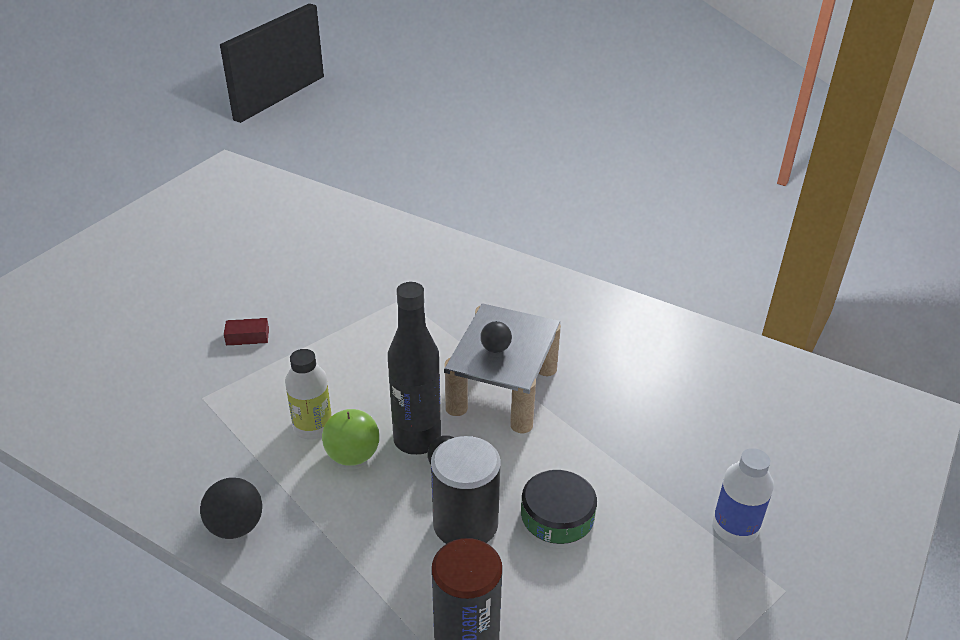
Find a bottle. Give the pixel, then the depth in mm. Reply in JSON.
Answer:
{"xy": [413, 375], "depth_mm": 1014}

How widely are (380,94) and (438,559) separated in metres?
3.069

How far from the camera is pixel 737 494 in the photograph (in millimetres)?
954

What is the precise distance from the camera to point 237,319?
1299 millimetres

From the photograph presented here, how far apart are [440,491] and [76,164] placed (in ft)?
8.987

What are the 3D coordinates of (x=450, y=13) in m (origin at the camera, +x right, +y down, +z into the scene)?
(-0.145, -1.503, 4.377)

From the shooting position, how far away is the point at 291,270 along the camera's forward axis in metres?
1.395

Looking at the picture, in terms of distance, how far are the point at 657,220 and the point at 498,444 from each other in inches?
77.38

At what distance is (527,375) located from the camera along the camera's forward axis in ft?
3.596

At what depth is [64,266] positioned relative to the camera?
1396mm

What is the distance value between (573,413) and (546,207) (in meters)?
1.901

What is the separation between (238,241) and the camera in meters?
1.456

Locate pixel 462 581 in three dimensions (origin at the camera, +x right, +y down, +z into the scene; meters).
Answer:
(-0.016, 0.238, 0.814)

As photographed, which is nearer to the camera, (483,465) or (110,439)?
(483,465)

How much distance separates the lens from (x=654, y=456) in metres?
1.099

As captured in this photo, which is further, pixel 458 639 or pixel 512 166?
pixel 512 166

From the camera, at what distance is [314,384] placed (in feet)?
3.501

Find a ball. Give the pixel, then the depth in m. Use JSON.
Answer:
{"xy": [496, 337], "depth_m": 1.101}

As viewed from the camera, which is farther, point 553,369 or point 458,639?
point 553,369
